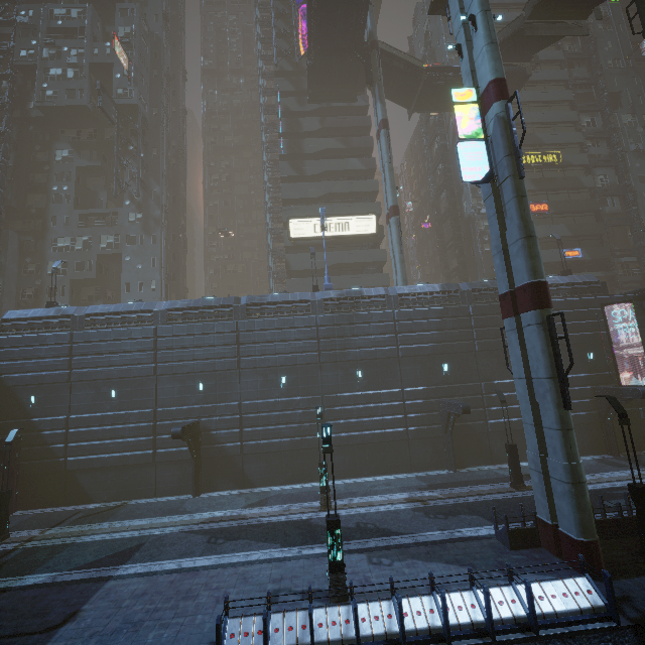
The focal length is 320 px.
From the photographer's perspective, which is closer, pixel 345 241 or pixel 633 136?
pixel 345 241

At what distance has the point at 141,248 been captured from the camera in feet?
130

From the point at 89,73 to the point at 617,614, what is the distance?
205 feet

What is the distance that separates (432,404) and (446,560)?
40.9 ft

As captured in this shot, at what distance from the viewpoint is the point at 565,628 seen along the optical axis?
877 centimetres

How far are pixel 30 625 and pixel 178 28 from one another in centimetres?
7286

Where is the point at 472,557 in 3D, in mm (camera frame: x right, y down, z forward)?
(5743, 9030, 12375)

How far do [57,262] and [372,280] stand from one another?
99.2 feet

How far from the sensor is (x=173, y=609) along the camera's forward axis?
10.8 m

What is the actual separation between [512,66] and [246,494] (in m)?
48.9

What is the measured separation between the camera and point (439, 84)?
35781 millimetres

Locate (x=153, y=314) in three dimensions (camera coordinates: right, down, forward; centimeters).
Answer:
(-1285, -58, 2455)

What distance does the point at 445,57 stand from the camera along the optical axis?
4269 centimetres

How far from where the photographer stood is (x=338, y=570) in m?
10.7

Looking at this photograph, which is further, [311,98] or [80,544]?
[311,98]

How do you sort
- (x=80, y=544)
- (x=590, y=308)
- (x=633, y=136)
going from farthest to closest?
(x=633, y=136)
(x=590, y=308)
(x=80, y=544)

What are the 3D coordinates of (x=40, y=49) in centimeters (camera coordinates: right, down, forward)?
(-3518, -3405, 4028)

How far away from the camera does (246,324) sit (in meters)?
24.3

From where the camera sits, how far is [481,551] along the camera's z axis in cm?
1273

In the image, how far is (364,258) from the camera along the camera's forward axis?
37906 mm

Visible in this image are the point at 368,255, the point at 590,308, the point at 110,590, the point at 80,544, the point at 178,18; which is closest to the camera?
the point at 110,590

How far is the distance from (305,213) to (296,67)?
2047cm

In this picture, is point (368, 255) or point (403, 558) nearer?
point (403, 558)
